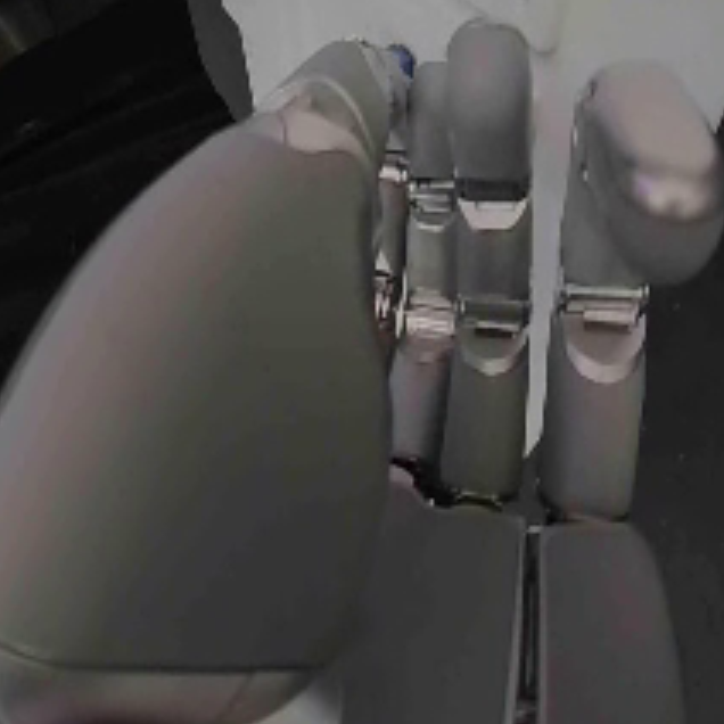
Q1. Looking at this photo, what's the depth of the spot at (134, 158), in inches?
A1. 37.5 in or so.

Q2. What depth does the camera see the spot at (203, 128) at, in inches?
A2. 38.6 in, roughly.

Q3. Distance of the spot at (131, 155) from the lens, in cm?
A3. 95.7 cm or so.

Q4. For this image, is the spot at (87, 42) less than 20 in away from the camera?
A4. No

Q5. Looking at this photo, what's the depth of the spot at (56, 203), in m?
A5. The depth is 0.901 m.

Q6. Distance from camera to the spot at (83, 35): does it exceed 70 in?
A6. No

